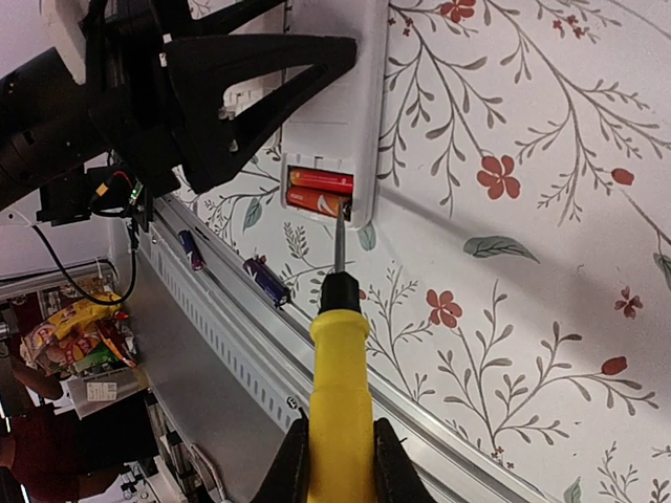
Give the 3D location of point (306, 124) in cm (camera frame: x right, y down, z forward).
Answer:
(-1.5, -6.3, 17.3)

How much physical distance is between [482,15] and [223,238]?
0.787 feet

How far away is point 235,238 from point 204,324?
125 mm

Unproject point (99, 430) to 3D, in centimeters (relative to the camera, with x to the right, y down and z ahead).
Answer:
(-89.9, 68.1, 102.6)

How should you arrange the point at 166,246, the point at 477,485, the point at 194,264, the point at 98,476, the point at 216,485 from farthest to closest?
1. the point at 98,476
2. the point at 216,485
3. the point at 166,246
4. the point at 194,264
5. the point at 477,485

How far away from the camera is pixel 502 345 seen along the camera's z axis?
13.7cm

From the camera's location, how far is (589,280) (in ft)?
0.354

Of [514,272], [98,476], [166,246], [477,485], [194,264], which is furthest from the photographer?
[98,476]

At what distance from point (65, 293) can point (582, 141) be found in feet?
3.460

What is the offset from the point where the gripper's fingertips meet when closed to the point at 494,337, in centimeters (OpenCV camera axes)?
(6.5, -1.5, 4.6)

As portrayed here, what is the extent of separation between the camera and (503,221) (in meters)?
0.129

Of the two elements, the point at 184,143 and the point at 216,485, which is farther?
the point at 216,485

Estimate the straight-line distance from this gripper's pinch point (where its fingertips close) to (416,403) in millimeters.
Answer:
96

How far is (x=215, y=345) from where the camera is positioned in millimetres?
334

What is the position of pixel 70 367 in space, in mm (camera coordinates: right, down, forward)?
(-625, 276, 648)

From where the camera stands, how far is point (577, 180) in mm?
105

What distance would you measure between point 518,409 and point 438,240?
0.085 meters

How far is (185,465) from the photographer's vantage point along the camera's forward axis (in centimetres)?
62.9

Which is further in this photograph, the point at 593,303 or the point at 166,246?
the point at 166,246

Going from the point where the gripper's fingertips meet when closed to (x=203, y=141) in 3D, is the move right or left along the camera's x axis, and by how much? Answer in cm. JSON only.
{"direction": "left", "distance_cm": 4.9}

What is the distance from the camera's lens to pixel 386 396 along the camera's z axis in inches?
7.43

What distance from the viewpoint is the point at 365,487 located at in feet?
0.208

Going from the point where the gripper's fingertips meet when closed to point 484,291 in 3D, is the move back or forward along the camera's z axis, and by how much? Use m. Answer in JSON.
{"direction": "forward", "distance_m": 0.046}

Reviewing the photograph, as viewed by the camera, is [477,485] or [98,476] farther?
[98,476]

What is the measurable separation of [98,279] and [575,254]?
2.719 feet

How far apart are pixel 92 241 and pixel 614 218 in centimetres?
81.9

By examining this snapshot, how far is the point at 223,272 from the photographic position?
293mm
